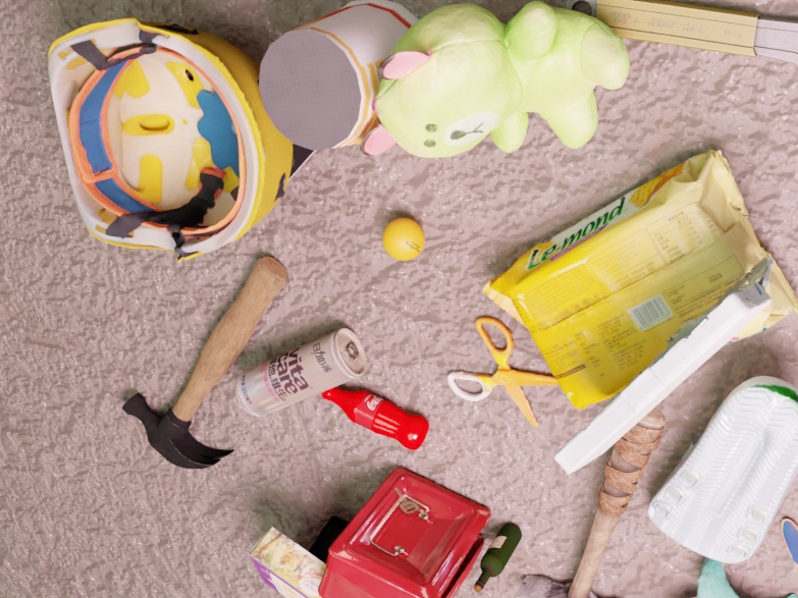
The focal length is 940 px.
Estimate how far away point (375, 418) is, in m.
0.97
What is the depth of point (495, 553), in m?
0.96
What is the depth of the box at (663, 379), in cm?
72.0
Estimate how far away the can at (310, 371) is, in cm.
97.9
